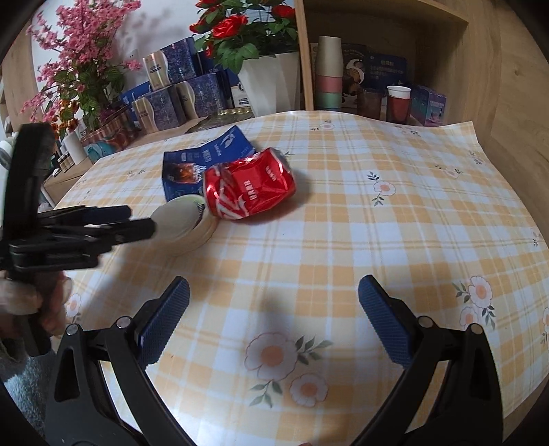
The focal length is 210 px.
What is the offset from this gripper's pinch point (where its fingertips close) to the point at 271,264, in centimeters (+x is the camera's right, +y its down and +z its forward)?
(-0.4, 0.4, 6.3)

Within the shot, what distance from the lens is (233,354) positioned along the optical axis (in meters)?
0.14

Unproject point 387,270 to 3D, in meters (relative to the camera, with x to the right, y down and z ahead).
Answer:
(0.102, 0.046, 0.169)

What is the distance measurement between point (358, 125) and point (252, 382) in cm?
46.1

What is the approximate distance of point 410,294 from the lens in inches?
5.84

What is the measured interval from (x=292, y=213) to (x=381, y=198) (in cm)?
11.2

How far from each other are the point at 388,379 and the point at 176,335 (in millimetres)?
173

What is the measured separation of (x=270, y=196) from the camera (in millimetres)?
219

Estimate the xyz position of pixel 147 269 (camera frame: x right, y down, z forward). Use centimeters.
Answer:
(-14.2, 5.5, 20.1)

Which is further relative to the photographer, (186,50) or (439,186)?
(186,50)

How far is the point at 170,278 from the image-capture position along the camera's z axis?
19.1 centimetres

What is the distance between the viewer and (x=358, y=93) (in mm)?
456

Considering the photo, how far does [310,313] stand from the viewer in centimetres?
15.4

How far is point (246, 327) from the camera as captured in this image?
0.15m

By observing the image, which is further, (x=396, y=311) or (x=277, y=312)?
(x=277, y=312)

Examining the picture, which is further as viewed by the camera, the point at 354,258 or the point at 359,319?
the point at 354,258

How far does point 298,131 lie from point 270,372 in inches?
15.89

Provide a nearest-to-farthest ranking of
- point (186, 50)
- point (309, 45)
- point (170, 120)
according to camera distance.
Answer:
point (309, 45) < point (186, 50) < point (170, 120)

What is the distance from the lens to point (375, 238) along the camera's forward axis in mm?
196

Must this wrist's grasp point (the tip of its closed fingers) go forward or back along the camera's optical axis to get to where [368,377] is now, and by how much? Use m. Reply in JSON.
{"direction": "back", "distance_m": 0.020}

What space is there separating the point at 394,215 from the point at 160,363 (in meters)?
0.28

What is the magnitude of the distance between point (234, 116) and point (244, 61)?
0.867 ft

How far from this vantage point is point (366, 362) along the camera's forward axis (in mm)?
118

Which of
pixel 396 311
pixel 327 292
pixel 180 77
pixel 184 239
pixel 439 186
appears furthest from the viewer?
pixel 180 77

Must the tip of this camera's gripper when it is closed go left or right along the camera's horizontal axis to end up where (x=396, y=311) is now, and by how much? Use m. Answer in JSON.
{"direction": "right", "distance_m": 0.050}

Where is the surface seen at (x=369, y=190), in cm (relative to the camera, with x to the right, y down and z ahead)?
(11.9, -3.7, 24.8)

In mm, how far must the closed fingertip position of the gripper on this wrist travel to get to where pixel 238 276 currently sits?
68
